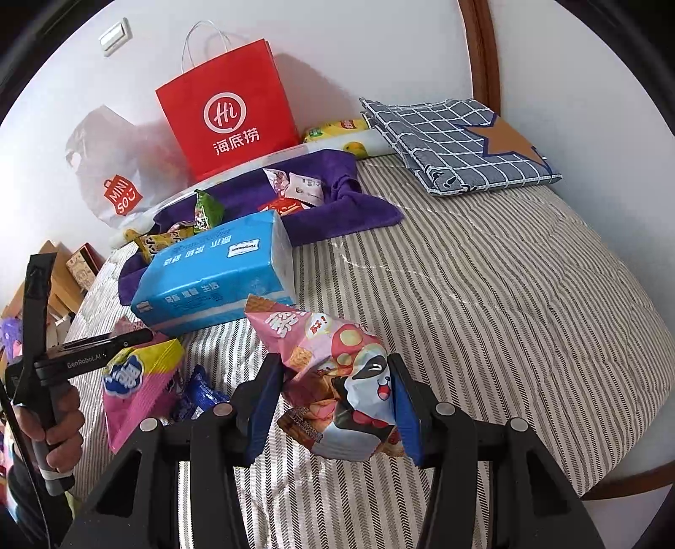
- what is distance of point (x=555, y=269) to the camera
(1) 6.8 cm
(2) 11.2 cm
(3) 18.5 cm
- 3
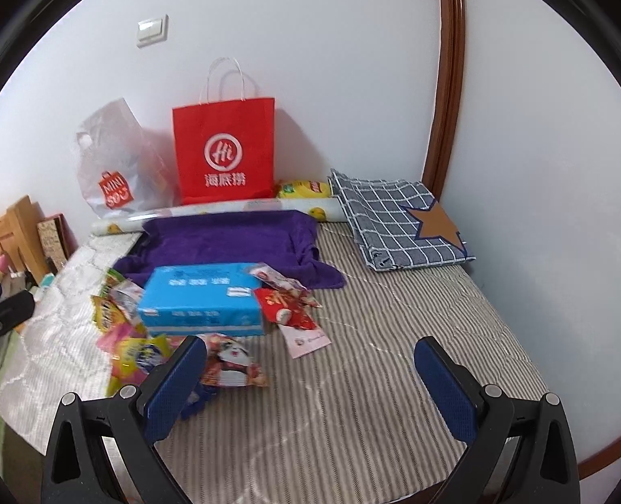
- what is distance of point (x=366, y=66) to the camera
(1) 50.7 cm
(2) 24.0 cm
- 1
